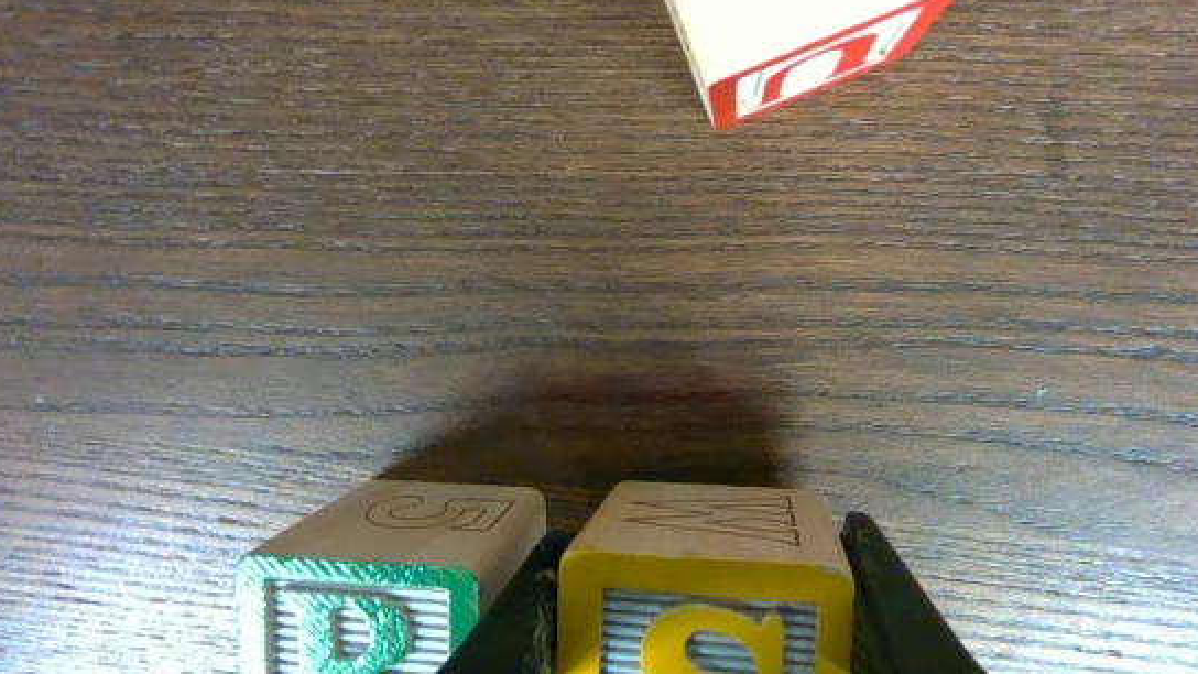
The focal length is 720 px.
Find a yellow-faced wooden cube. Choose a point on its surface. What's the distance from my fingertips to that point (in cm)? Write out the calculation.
Where the fingertips would meet: at (687, 569), depth: about 9.5 cm
Yellow-faced wooden cube: at (703, 567), depth: about 7.7 cm
Forward = object depth - fingertip depth = 7.7 - 9.5 = -1.8 cm
Right of the fingertips: about 0.2 cm
Down from the fingertips: about -0.7 cm
Total distance = sqrt(forward^2 + right^2 + down^2) = sqrt((-1.8)^2 + 0.2^2 + (-0.7)^2) = 1.9 cm
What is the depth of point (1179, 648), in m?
0.111
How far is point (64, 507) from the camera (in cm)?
12.3
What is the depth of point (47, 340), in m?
0.122
